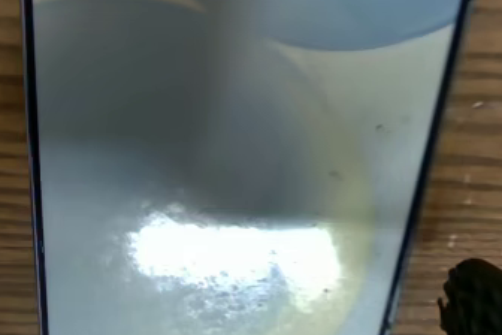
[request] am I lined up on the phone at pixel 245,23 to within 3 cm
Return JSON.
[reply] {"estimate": false}
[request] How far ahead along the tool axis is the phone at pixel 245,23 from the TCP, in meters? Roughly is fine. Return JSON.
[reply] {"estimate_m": 0.02}
